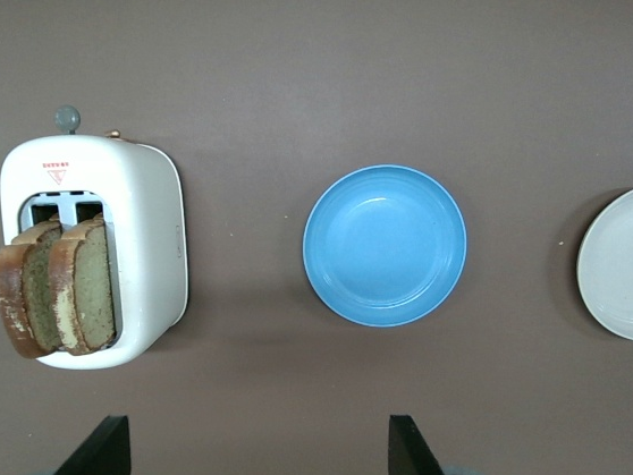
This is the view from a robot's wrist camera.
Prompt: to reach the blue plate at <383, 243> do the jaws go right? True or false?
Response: True.

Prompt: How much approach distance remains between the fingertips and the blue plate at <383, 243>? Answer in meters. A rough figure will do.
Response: 0.39 m ahead.

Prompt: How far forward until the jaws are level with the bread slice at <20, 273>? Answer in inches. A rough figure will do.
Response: 7 in along the approach axis.

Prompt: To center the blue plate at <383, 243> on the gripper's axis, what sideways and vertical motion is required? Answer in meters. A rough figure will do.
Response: Move the gripper 0.13 m to the right and 0.05 m up.

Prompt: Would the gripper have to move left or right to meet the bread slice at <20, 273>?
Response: From what I can see, left.

